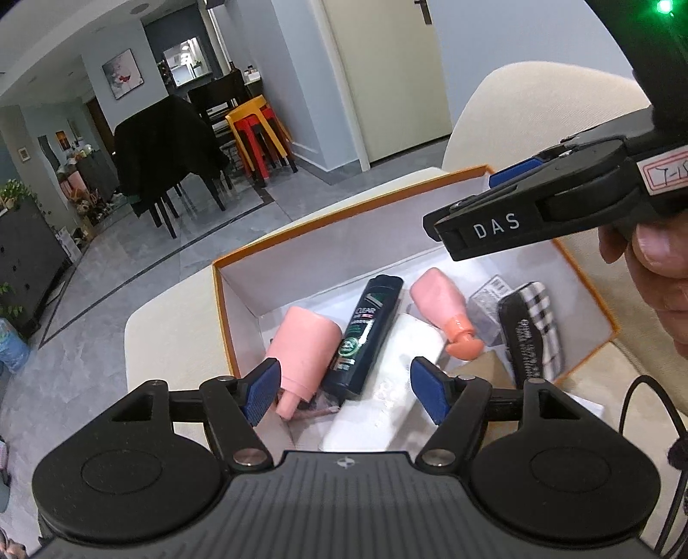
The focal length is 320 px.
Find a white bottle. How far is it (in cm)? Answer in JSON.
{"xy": [387, 387], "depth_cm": 27.4}
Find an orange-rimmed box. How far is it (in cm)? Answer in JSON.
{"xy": [344, 212], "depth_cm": 27.9}
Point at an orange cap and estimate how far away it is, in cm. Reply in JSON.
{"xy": [464, 344], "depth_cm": 26.0}
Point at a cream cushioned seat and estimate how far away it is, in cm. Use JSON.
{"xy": [171, 336], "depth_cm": 37.5}
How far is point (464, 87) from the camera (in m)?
0.658
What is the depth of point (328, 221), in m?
0.281
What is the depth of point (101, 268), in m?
1.995
